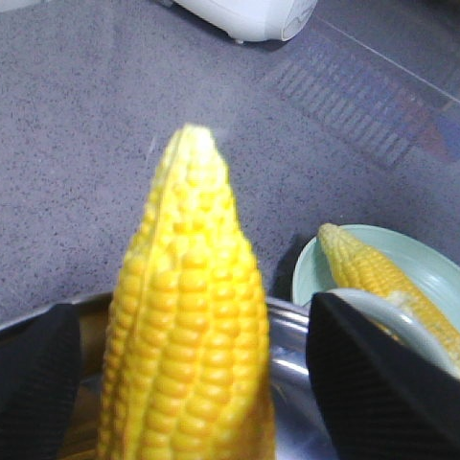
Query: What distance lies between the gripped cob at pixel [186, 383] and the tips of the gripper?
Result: Approx. 2.4 centimeters
